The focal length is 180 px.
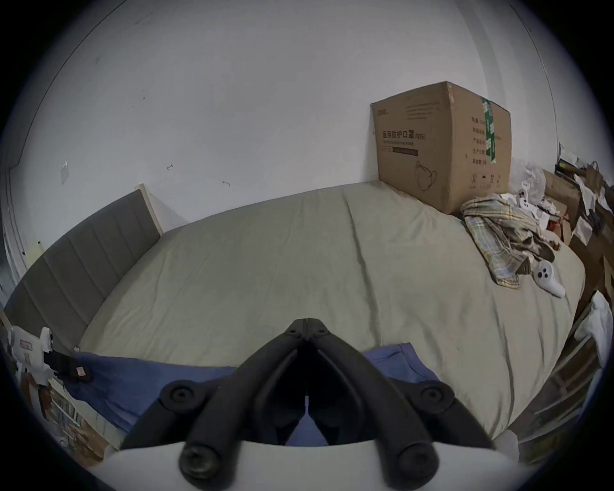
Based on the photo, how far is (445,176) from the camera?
505mm

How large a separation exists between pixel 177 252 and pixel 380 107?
125.1cm

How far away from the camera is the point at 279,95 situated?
29.63 inches

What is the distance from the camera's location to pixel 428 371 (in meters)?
0.172

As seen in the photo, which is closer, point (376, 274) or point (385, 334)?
point (385, 334)

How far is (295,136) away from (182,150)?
0.673 meters

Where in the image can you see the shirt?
(149, 376)

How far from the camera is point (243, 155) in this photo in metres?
0.897

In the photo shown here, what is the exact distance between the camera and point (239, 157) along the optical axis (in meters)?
0.897

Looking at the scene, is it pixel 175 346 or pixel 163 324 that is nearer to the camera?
pixel 175 346

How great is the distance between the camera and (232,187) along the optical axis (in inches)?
38.32

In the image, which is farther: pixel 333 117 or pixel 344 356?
pixel 333 117

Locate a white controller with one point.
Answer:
(547, 278)

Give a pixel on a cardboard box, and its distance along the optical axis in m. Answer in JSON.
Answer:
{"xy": [441, 147], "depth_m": 0.475}

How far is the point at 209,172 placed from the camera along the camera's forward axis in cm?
90.7

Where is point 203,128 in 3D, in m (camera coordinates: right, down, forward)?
(-0.578, -0.658, 0.772)

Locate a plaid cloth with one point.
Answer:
(502, 233)

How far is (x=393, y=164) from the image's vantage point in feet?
2.763

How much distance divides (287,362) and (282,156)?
1.031 meters

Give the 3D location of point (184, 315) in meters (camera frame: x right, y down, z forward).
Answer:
(-0.288, 0.163, 0.346)

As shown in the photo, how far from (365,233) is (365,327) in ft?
1.022
